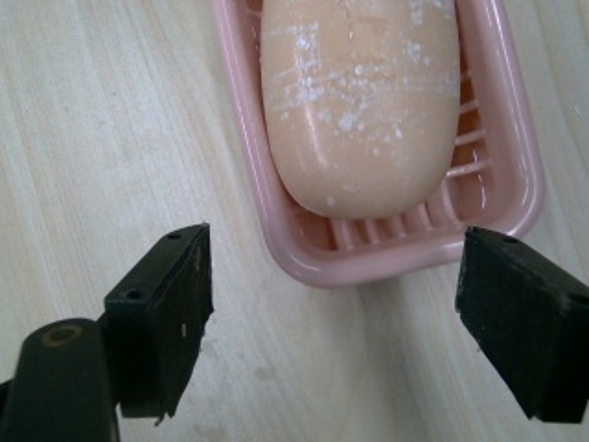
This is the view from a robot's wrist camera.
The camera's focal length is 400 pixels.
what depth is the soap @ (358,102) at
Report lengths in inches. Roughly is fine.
4
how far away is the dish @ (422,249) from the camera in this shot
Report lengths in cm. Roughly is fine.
12
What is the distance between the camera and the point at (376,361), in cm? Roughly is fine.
15
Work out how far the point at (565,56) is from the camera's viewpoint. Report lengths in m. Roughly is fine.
0.15
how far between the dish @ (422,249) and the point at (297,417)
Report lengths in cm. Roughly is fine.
9
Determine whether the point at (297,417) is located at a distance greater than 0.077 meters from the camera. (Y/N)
Y.
